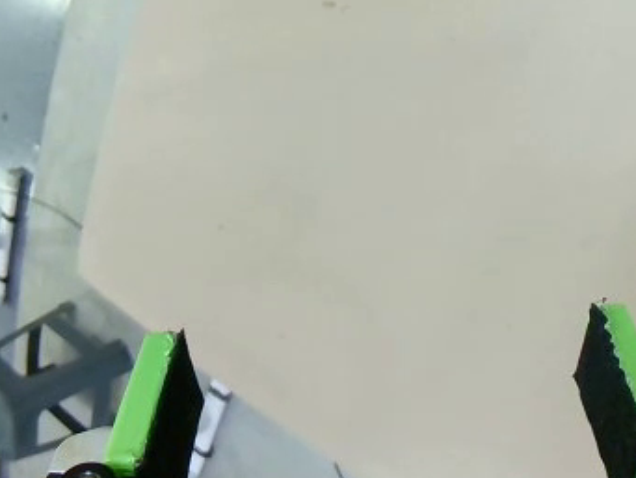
1. Looking at this photo, what's the depth of the point at (x=41, y=88)?
Approximately 1960 mm
2. Looking at this photo, what's the depth of the point at (x=235, y=424)?
Approximately 1843 mm
3. Looking at this photo, what's the depth of the point at (x=194, y=345)?
Approximately 571 mm
